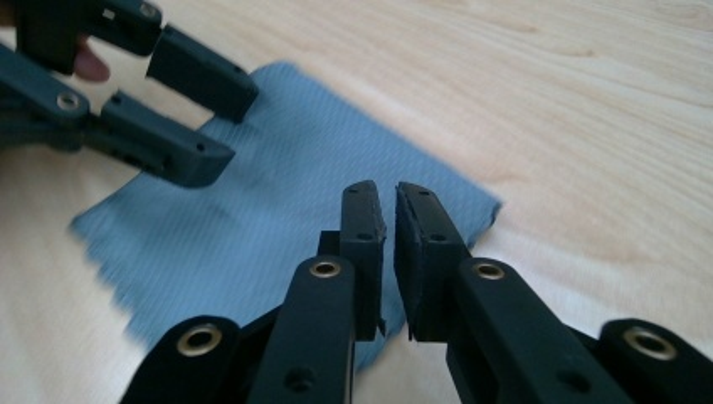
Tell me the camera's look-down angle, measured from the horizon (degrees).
57
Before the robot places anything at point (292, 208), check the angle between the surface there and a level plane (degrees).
3
